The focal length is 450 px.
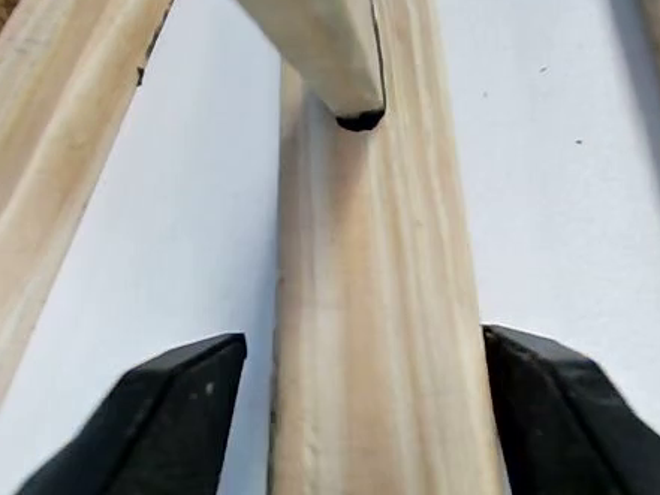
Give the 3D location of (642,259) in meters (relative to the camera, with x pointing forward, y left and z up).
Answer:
(0.107, -0.078, -0.003)

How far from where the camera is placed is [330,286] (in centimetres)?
8.8

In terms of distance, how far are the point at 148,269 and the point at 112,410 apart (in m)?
0.077

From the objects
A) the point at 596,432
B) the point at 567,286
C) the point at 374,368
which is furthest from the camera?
the point at 567,286

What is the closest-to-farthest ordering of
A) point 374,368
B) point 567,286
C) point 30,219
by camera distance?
point 374,368 → point 567,286 → point 30,219

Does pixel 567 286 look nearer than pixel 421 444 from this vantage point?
No

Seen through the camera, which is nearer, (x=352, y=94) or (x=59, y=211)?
(x=352, y=94)

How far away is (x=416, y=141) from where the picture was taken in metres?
0.096

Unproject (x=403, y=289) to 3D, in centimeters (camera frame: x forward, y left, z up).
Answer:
(8.5, -1.4, -0.8)

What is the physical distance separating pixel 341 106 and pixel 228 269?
61mm

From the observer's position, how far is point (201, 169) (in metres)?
0.154

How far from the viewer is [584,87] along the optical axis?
5.28 inches

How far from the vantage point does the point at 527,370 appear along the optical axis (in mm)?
74

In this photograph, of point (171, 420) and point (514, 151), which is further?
point (514, 151)

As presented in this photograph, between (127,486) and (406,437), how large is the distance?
0.136ft

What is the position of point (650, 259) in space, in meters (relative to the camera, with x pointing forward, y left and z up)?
(0.106, -0.079, -0.003)

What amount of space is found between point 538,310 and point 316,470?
0.067m

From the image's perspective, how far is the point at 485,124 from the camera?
136 millimetres

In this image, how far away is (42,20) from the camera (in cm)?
17.5

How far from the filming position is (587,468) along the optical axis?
0.057m

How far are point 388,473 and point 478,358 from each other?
0.082 feet

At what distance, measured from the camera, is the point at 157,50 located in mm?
186

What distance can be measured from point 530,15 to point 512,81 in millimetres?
28
